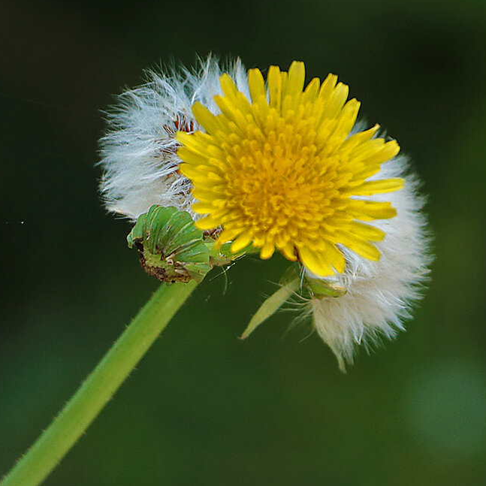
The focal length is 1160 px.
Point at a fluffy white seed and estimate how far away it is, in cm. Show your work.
Pixel: (381, 276)
Edges: (339, 366), (418, 181)
Size in the image = √((418 − 339)² + (366 − 181)²) = 201 px
Actual size ≈ 2.5 cm
Depth = focal length × actual size / size in the image = 1160 × 2.5 / 201 = 14.4 cm
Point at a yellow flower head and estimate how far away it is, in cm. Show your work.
Pixel: (288, 170)
Edges: (194, 106), (384, 234)
Size in the image = √((384 − 194)² + (234 − 106)²) = 229 px
Actual size ≈ 2.4 cm
Depth = focal length × actual size / size in the image = 1160 × 2.4 / 229 = 12.2 cm
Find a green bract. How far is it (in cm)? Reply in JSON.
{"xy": [173, 246], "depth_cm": 11.9}
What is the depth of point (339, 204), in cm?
12.1
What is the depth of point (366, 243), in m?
0.122
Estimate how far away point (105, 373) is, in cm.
12.4
